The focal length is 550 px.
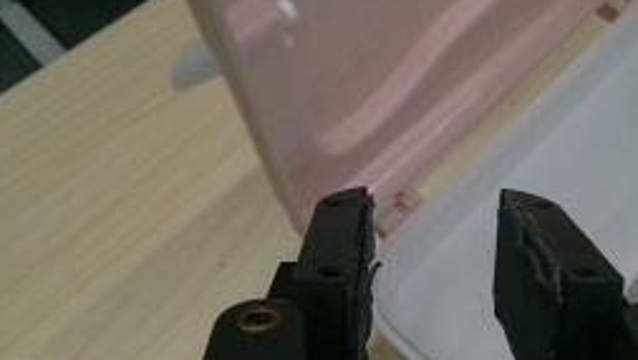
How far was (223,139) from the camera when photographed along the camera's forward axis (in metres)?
0.400

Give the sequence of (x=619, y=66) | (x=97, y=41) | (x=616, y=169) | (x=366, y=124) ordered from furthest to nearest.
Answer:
(x=97, y=41), (x=619, y=66), (x=616, y=169), (x=366, y=124)

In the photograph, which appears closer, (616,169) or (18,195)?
(616,169)

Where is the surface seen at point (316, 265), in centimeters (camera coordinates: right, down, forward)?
(0.0, 1.2, 7.9)

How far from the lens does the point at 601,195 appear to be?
0.683ft

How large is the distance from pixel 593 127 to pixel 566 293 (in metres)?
0.182

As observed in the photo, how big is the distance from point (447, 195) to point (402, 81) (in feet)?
0.147

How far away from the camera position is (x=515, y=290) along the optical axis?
0.088 meters

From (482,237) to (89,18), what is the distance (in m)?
1.592

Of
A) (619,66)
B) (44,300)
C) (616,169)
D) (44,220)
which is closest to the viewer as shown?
(616,169)

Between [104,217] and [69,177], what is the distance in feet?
0.160

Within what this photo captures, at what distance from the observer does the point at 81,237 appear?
0.373 metres

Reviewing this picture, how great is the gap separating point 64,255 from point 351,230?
0.326 meters

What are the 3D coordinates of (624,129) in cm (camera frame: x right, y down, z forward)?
(13.1, -2.2, 22.2)

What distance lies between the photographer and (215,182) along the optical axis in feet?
1.246

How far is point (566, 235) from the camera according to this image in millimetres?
82

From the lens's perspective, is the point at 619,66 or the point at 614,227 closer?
the point at 614,227

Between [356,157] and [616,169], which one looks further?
[616,169]

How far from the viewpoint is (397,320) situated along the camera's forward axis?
0.195m

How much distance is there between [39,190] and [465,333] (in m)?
0.328

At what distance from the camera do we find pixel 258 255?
0.341 metres

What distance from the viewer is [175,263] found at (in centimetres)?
34.9

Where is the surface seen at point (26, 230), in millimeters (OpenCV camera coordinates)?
(-191, 34, 385)
